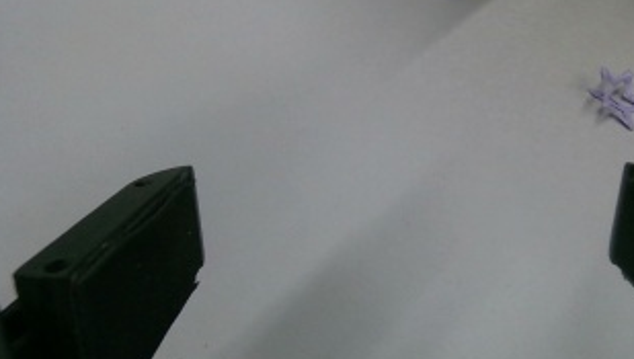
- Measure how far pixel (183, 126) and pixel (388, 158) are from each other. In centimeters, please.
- ~8.4 centimeters
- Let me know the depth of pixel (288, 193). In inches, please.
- Roughly 6.6 inches.
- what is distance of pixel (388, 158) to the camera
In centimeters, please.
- Roughly 17.5 centimeters.
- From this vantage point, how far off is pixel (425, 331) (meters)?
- Approximately 0.141 meters.
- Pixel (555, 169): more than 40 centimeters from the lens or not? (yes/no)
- No
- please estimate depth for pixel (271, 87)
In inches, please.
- Around 7.7 inches.
